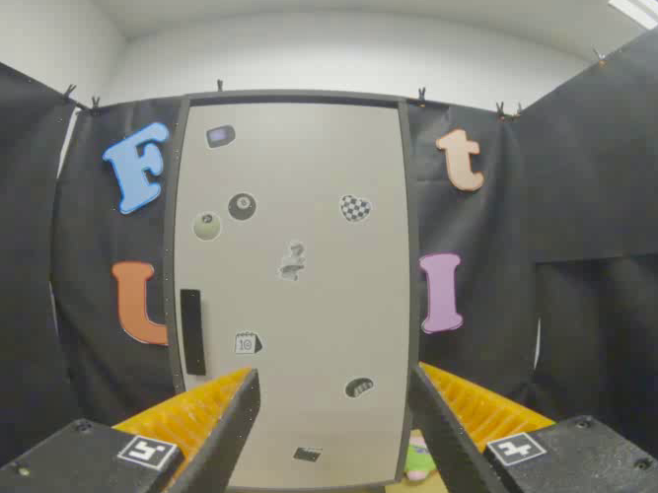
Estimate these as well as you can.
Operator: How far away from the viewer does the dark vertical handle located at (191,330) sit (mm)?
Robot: About 411 mm.
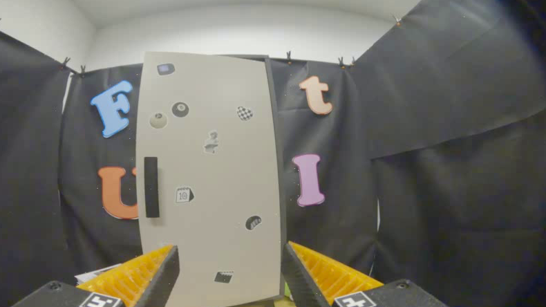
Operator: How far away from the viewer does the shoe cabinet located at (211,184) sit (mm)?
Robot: About 471 mm.
